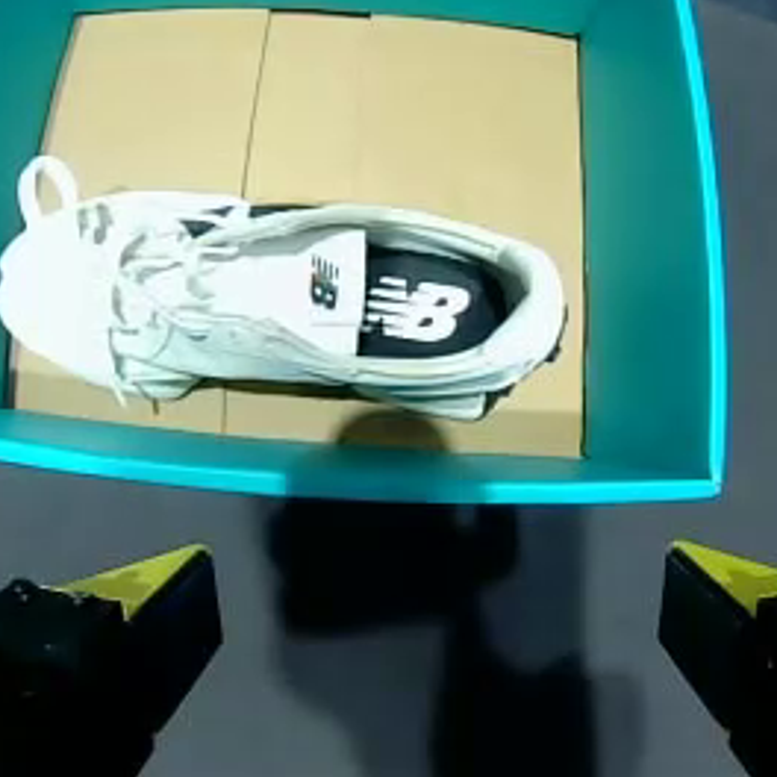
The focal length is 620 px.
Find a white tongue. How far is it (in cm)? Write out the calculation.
Pixel: (304, 281)
Endpoints: (213, 292), (363, 292)
Apparent size = 363 - 213 = 150 px
Real size ≈ 6.4 cm
Distance = focal length * real size / apparent size = 620 * 6.4 / 150 = 26.5 cm
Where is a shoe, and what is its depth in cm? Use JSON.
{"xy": [154, 295], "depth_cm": 24.5}
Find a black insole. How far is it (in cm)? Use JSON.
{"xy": [431, 304], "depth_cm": 30.5}
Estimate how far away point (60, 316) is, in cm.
25.9
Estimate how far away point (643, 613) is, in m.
0.36
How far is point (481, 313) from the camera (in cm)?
30.7
